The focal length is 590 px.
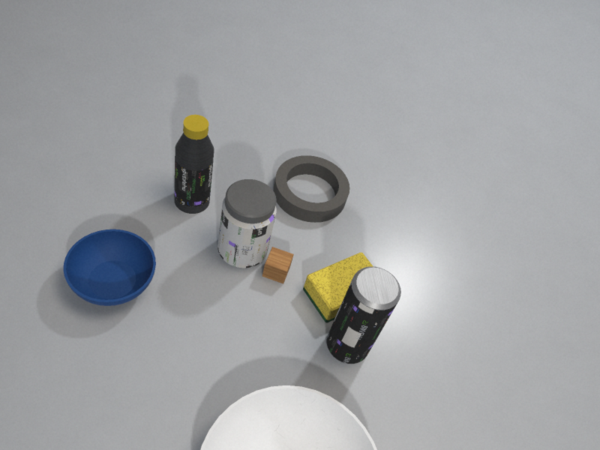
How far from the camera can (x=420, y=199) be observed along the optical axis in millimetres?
895

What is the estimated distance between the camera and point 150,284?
72.2cm

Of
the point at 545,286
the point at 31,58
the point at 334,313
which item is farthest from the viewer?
the point at 31,58

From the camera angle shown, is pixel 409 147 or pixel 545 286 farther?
pixel 409 147

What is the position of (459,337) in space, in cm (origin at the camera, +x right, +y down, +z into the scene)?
(20.3, 14.2, 75.3)

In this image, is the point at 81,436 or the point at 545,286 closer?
the point at 81,436

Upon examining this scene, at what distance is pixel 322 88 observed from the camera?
1021mm

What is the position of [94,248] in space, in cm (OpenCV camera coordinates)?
(-25.0, 2.9, 71.9)

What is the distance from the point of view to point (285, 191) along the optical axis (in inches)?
32.43

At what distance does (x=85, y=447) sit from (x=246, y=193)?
31.9 centimetres

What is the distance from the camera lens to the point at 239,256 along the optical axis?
73.5 cm

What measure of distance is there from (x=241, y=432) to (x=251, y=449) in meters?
0.022

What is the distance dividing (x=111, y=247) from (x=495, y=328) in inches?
19.66

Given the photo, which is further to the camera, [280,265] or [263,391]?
[280,265]

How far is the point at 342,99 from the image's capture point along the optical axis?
3.321ft

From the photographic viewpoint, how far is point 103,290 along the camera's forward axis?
0.701m

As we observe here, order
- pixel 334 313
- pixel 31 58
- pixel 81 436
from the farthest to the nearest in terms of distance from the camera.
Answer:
pixel 31 58
pixel 334 313
pixel 81 436

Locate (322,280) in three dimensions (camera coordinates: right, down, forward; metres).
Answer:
(0.027, 0.069, 0.730)

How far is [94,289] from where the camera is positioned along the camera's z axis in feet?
2.298

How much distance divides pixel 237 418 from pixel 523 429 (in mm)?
337

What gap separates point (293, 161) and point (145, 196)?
216mm

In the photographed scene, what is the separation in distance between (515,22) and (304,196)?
2.440ft

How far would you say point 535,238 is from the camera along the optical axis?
2.905ft
